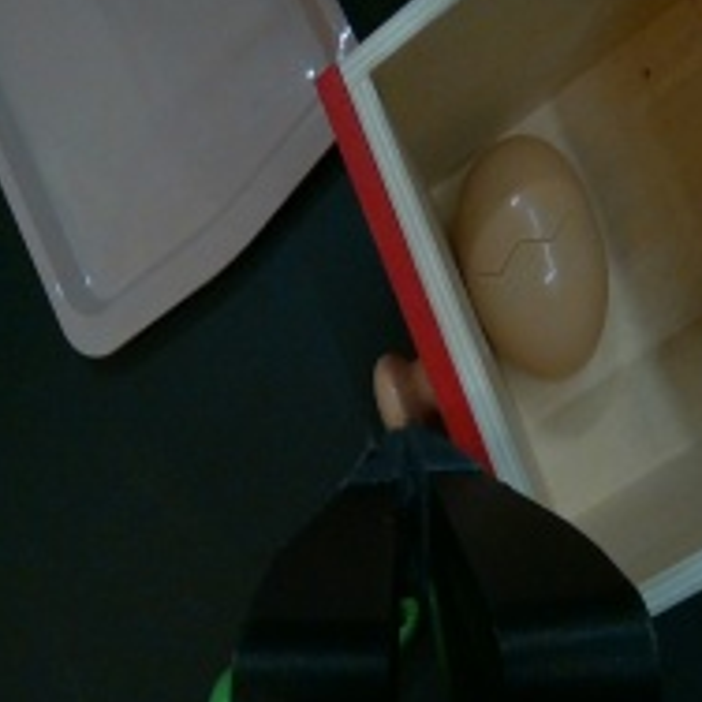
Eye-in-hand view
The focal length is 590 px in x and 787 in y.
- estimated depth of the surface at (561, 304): 7.1 in.
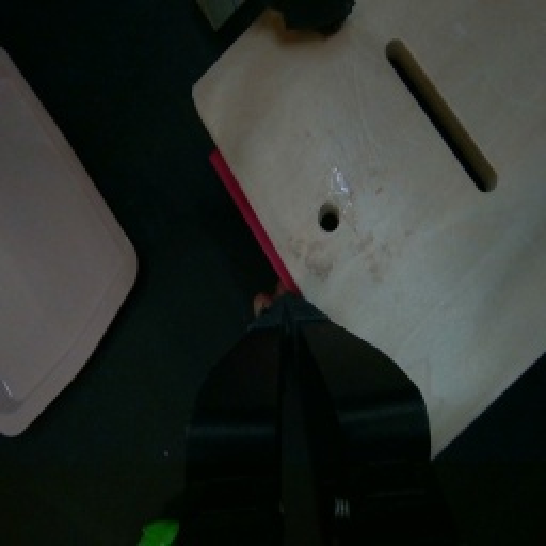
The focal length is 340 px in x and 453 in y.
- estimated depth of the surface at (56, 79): 11.9 in.
